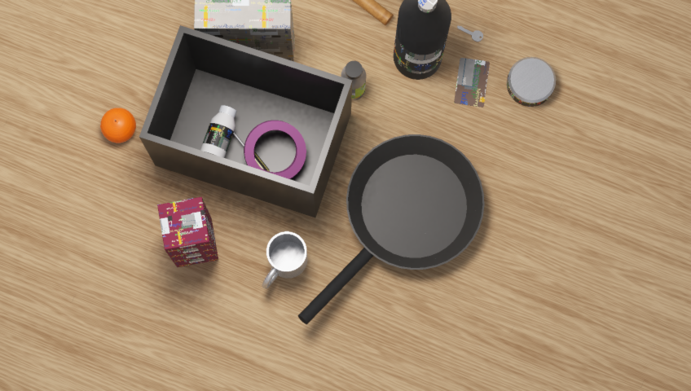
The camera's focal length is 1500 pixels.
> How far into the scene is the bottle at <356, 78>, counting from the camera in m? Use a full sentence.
The estimated depth of the bottle at <356, 78> from the camera is 2.57 m.
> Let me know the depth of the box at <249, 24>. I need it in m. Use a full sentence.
The z-distance from the camera to the box at <249, 24> is 2.49 m.
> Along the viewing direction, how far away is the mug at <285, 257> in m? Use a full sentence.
Relative to the camera, the mug at <285, 257> sits at a depth of 2.63 m.
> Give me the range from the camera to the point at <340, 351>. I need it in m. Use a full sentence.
The point at <340, 351> appears at a camera distance of 2.60 m.
